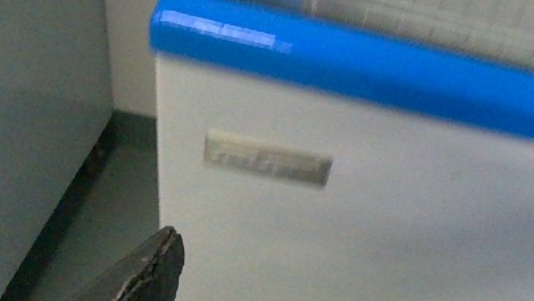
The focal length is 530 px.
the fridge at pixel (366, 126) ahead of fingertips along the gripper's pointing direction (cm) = 16.6
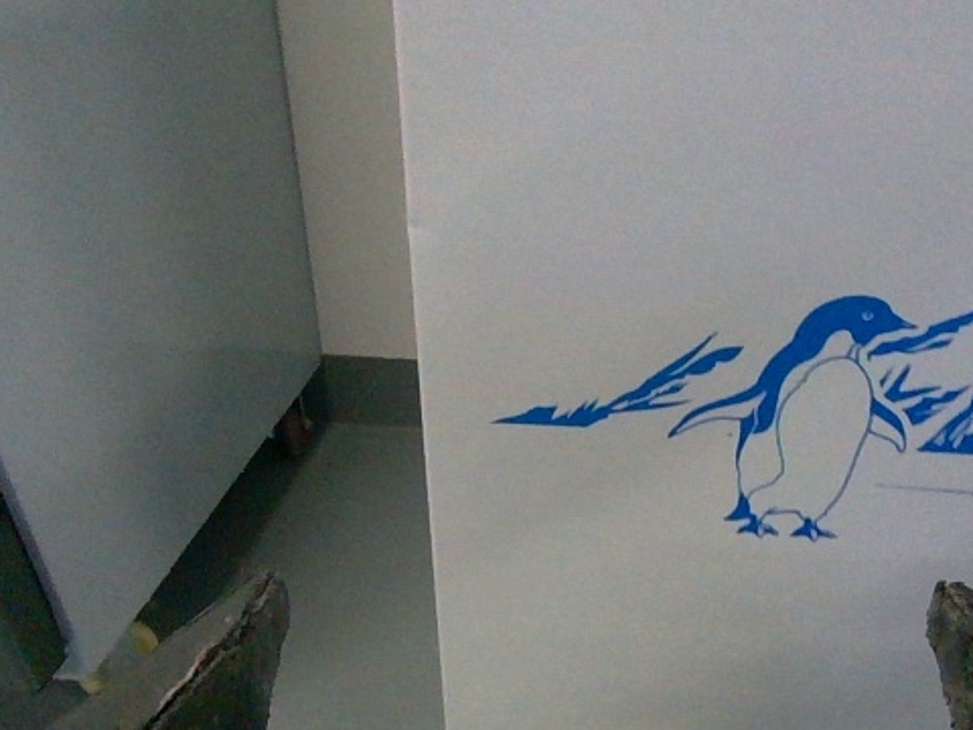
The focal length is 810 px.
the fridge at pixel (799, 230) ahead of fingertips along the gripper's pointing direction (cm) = 23.1
